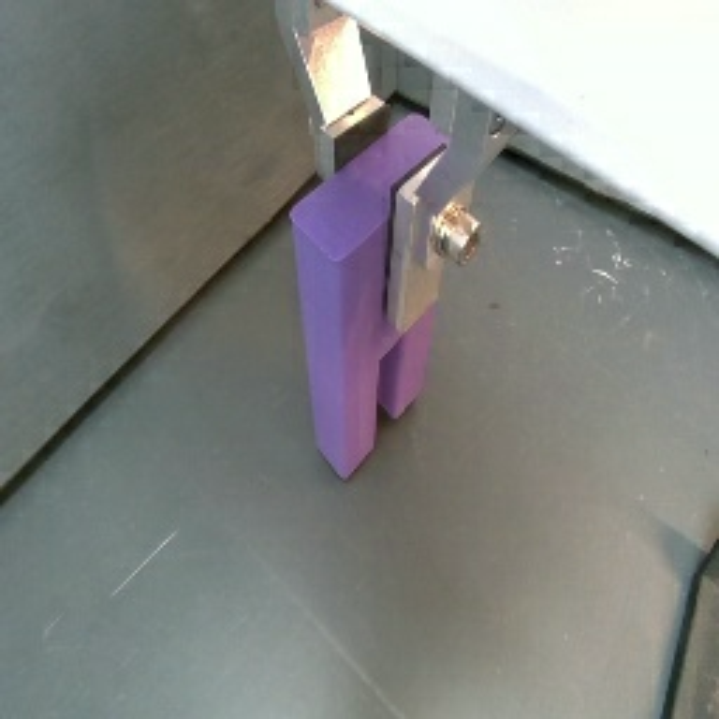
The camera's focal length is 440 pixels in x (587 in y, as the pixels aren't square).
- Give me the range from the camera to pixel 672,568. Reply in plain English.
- Pixel 672,568 sits 17.6 centimetres from the camera.
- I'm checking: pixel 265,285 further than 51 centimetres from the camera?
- No.
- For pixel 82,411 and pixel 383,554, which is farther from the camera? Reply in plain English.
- Between pixel 82,411 and pixel 383,554, the greater distance from the camera belongs to pixel 82,411.
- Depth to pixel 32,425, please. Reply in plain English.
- The depth at pixel 32,425 is 20.1 centimetres.
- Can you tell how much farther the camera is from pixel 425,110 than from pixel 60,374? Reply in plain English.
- The extra depth of pixel 425,110 over pixel 60,374 is 11.7 centimetres.
